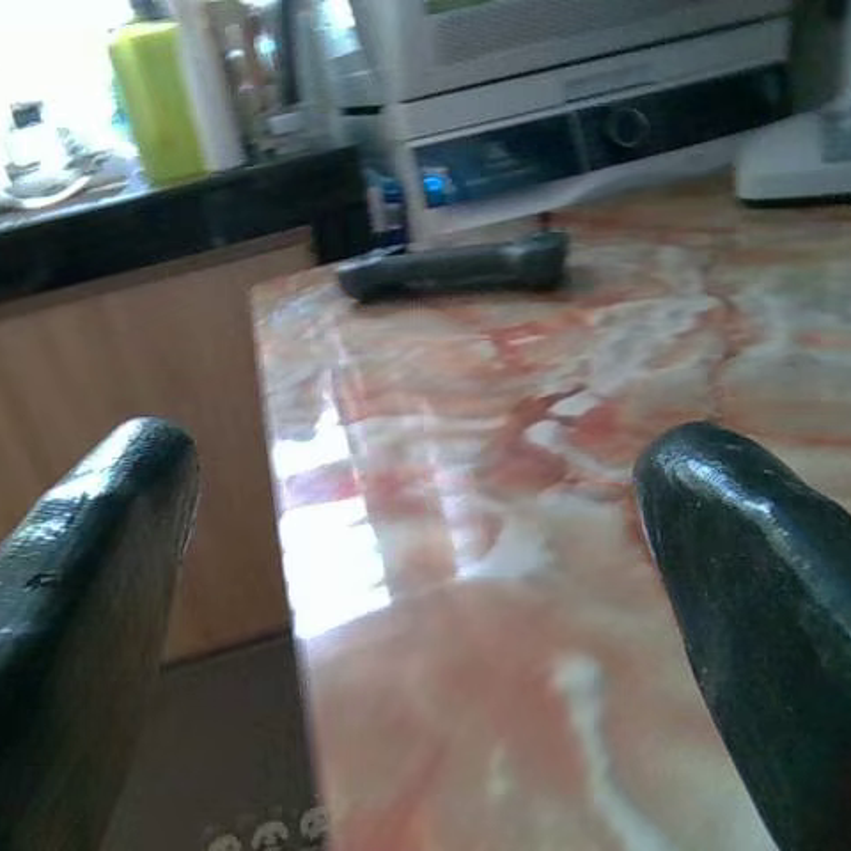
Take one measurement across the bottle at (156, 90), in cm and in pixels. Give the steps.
True span ≈ 8.3 cm
Edge pixels: (123, 97), (186, 85)
Span in pixels = sqrt((186 - 123)^2 + (97 - 85)^2) = 64 px
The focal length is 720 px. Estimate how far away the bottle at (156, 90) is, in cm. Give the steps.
Distance = focal length * true span / span in pixels = 720 * 8.3 / 64 = 93.4 cm
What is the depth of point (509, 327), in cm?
47.4
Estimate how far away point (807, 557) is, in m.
0.067
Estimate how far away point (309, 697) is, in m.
0.225
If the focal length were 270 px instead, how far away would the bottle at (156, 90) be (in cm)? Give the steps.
Distance = focal length * true span / span in pixels = 270 * 8.3 / 64 = 35.0 cm
